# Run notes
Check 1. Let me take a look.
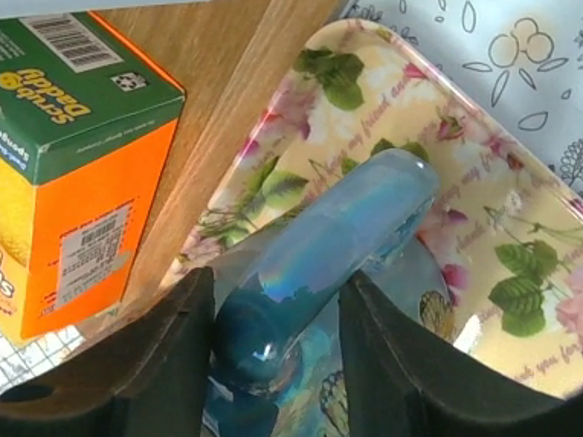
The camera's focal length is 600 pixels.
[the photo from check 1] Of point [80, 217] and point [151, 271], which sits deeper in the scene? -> point [151, 271]
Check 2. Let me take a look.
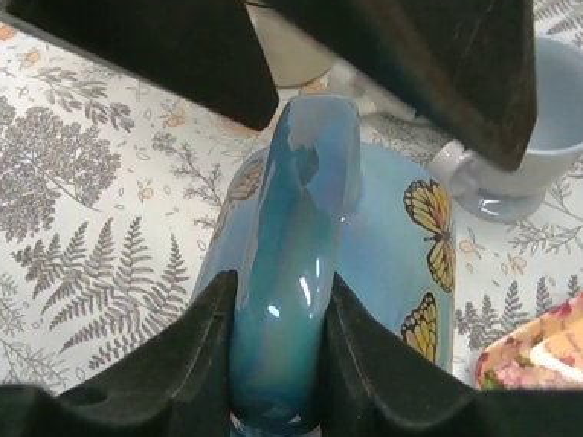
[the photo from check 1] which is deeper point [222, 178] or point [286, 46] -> point [222, 178]
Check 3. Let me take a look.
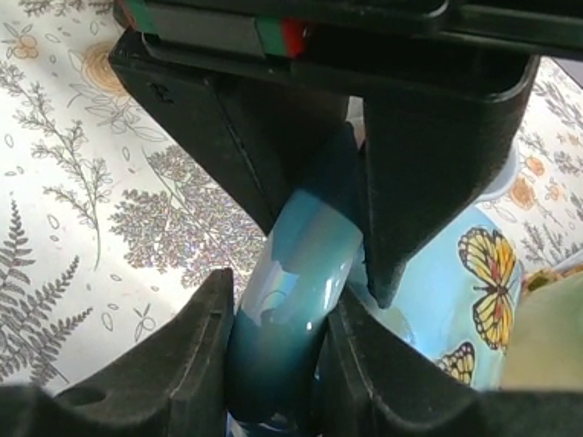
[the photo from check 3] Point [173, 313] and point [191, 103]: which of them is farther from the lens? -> point [173, 313]
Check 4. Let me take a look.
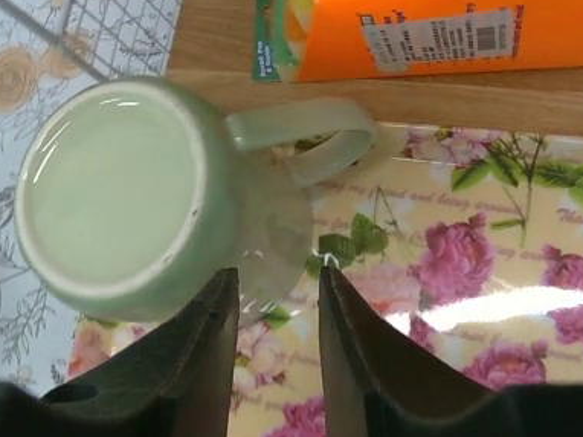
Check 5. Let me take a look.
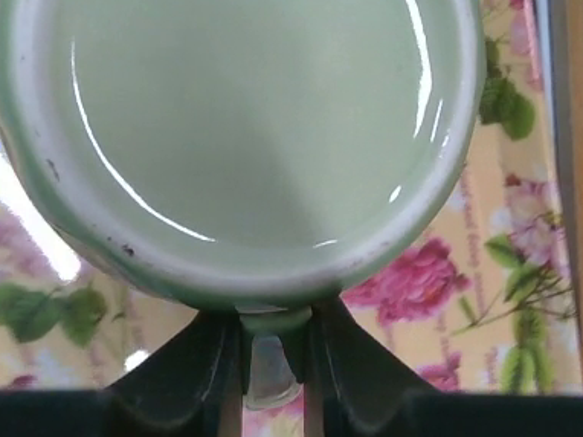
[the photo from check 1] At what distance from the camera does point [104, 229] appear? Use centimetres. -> 24.9
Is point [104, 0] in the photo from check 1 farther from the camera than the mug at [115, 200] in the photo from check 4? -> No.
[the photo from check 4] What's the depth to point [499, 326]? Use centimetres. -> 23.1
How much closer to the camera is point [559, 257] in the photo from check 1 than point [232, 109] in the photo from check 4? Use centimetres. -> 8.5
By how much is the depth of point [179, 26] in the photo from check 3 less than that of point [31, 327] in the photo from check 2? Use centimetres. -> 28.7
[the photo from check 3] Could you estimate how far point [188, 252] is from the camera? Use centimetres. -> 33.7
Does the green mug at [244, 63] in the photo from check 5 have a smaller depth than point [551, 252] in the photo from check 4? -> Yes.
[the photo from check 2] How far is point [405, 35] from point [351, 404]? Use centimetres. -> 4.9
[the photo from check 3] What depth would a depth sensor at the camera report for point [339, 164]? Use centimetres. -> 13.7
